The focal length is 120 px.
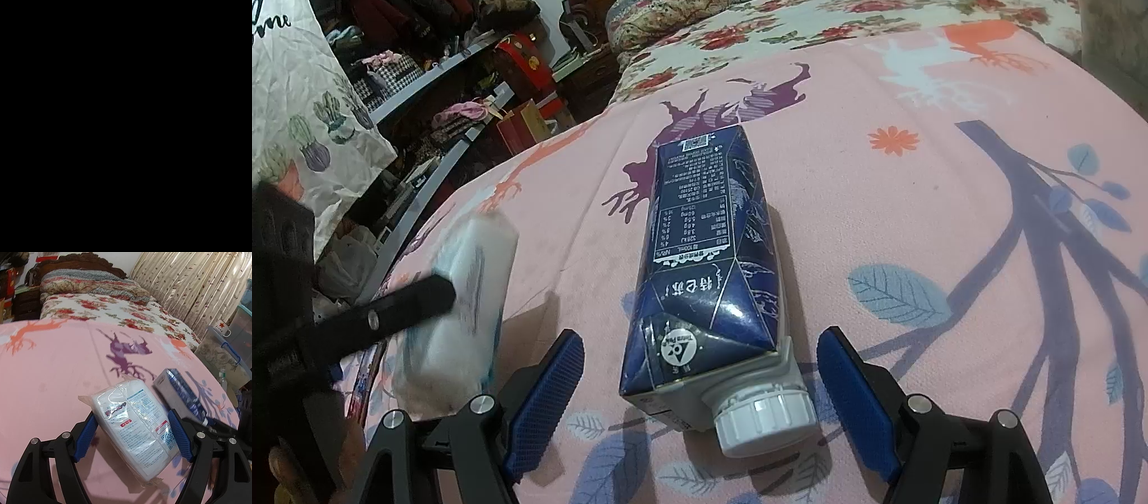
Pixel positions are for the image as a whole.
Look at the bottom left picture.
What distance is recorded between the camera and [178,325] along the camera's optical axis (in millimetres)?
1142

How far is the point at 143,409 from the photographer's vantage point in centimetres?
10.7

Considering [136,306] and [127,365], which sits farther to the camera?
[136,306]

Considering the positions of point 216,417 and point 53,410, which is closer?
point 53,410

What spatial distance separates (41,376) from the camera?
0.166 metres

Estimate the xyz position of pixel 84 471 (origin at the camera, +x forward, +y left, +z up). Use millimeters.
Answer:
(102, 52, -110)

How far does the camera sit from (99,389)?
0.196 m

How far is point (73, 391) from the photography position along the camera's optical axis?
17.4 centimetres

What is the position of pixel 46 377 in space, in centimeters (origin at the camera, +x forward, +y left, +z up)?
(16.9, 13.5, 0.2)

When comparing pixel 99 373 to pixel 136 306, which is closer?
pixel 99 373

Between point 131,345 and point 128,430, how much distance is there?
0.969 ft

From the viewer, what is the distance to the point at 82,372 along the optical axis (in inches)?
8.08

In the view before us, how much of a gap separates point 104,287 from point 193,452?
5.073ft

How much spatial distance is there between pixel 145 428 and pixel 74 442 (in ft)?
0.203

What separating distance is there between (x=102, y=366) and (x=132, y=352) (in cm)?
11.6

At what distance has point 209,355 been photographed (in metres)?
0.623

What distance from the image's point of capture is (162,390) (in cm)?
22.3
